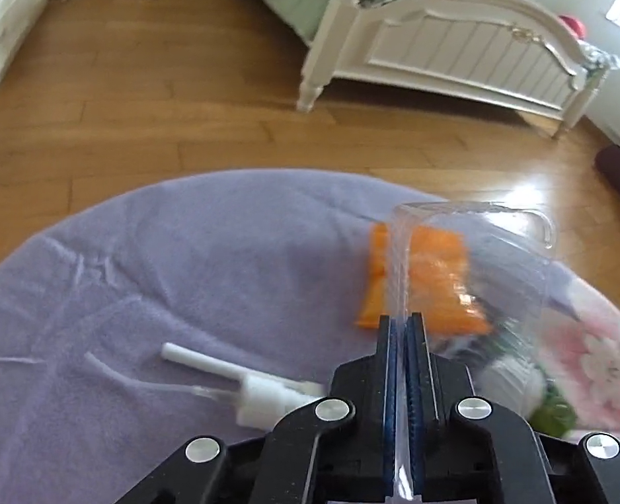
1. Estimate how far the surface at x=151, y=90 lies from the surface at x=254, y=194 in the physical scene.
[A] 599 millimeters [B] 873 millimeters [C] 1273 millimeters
[C]
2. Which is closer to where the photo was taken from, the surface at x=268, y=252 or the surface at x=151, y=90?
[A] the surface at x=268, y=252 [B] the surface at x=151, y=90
[A]
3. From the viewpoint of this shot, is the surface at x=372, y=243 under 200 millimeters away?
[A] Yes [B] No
[B]
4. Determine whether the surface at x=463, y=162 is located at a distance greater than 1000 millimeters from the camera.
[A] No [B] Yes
[B]
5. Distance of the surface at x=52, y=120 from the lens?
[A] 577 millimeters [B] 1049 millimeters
[B]
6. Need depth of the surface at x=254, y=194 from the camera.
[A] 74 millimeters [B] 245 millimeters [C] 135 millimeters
[B]
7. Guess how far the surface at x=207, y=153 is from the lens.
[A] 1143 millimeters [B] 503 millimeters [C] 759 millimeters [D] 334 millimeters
[A]
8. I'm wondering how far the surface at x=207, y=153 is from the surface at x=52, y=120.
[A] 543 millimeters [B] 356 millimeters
[A]
